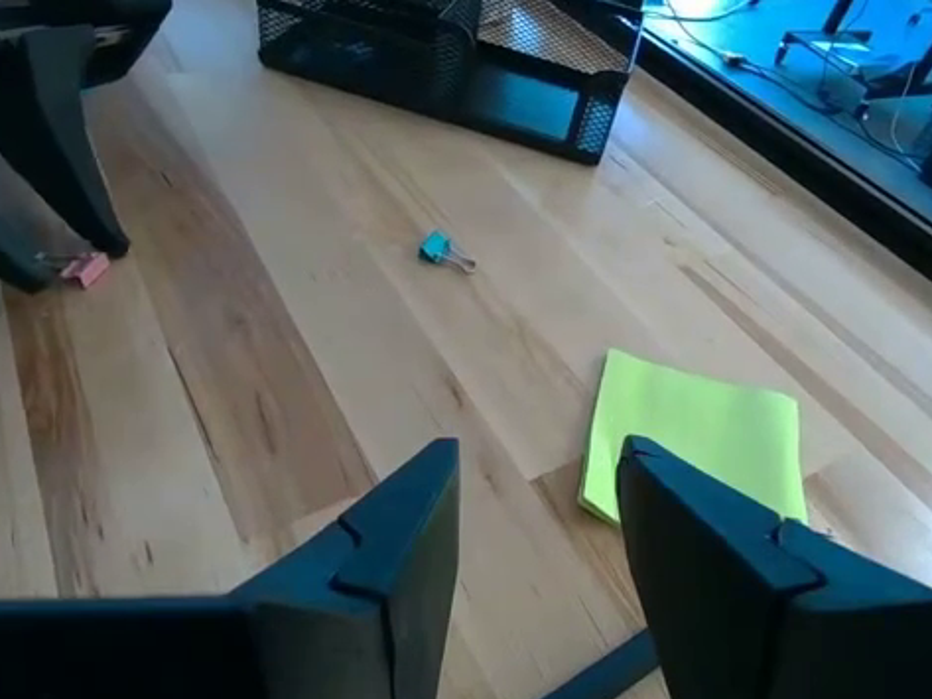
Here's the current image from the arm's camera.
- In the wrist view, how should the gripper be shifted to sit in line with the organizer at (x=458, y=58)?
(A) 3 cm to the left, 8 cm down (B) 3 cm to the left, 8 cm up (C) 3 cm to the right, 8 cm down (D) 3 cm to the right, 8 cm up
- B
- How far past the fingertips, in the pointing direction, is the organizer at (x=458, y=58)?
(A) 230 cm (B) 115 cm (C) 28 cm (D) 57 cm
- C
